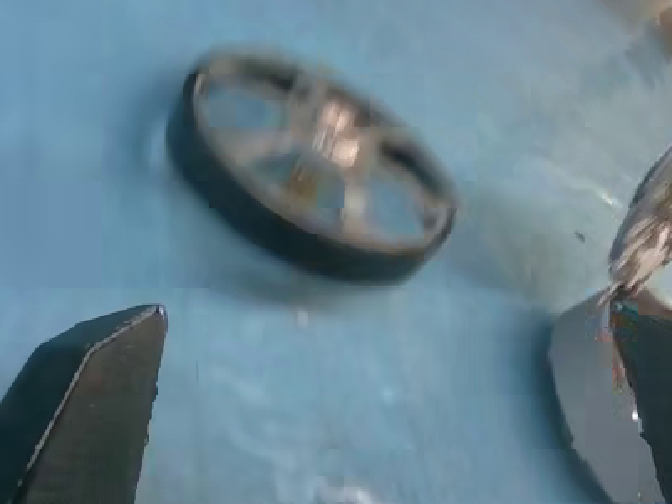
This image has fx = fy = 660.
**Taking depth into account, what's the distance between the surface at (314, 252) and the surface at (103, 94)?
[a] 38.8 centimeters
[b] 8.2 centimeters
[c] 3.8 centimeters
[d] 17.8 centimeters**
[b] 8.2 centimeters

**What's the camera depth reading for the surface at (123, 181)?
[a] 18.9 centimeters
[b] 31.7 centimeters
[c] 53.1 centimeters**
[a] 18.9 centimeters

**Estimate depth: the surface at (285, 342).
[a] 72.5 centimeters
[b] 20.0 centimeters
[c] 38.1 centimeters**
[b] 20.0 centimeters

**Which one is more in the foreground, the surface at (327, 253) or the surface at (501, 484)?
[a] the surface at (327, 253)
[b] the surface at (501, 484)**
[a] the surface at (327, 253)

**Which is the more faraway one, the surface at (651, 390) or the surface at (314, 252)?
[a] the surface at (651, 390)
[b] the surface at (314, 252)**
[b] the surface at (314, 252)

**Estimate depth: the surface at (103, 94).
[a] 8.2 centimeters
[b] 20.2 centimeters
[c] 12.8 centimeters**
[b] 20.2 centimeters

